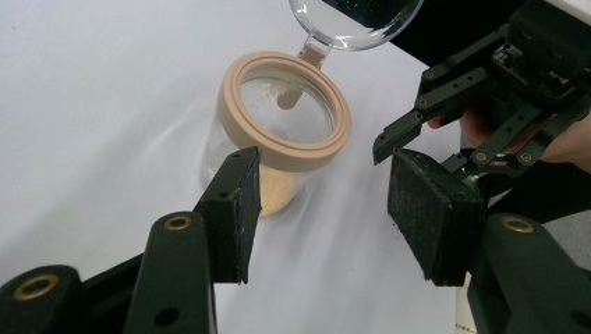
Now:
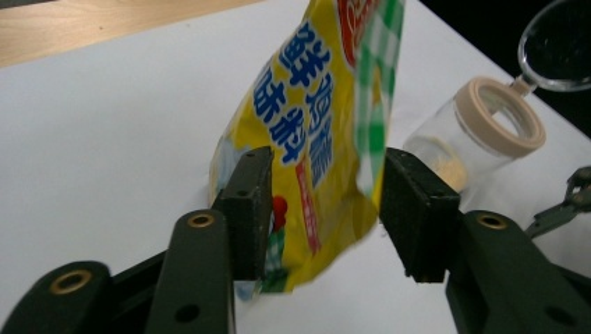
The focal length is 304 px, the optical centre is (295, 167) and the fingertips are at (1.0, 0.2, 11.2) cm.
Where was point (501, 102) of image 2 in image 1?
[297, 80]
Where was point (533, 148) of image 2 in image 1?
[332, 153]
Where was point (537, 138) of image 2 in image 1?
[338, 133]
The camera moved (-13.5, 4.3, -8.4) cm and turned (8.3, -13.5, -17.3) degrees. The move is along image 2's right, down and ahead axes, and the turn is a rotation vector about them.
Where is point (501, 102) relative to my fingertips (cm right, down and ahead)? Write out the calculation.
Match in image 1: (297, 80)
Lens distortion: small
With the camera's turn undone = (297, 80) rotated by (-8.3, 13.5, 17.3) degrees = (388, 139)
Parallax in x = 388 - 501 = -113 px
Pixels from centre = 388 - 295 = 93 px
Depth = (focal length * move right - pixels from centre * move ahead) / parallax = (304 * (-13.5) - 93 * (-8.4)) / (-113) = (-4104 - (-781.2)) / (-113) = -3322.8 / (-113) = 29.4 cm
Right of the camera ≈ 20.1 cm
Down from the camera ≈ -6.4 cm
From the fingertips = (right, down, depth) - fingertips = (20.1, -6.4, 29.4) - (1.0, 0.2, 11.2) = (19.1, -6.6, 18.2) cm
Between the fingers? no
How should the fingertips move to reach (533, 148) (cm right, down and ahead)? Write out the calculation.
Match in image 1: (332, 153)
Lens distortion: small
With the camera's turn undone = (332, 153) rotated by (-8.3, 13.5, 17.3) degrees = (404, 221)
Parallax in x = 404 - 533 = -129 px
Pixels from centre = 404 - 295 = 109 px
Depth = (focal length * move right - pixels from centre * move ahead) / parallax = (304 * (-13.5) - 109 * (-8.4)) / (-129) = (-4104 - (-915.6)) / (-129) = -3188.4 / (-129) = 24.7 cm
Right of the camera ≈ 19.6 cm
Down from the camera ≈ -1.6 cm
From the fingertips = (right, down, depth) - fingertips = (19.6, -1.6, 24.7) - (1.0, 0.2, 11.2) = (18.6, -1.8, 13.5) cm
Between the fingers? no
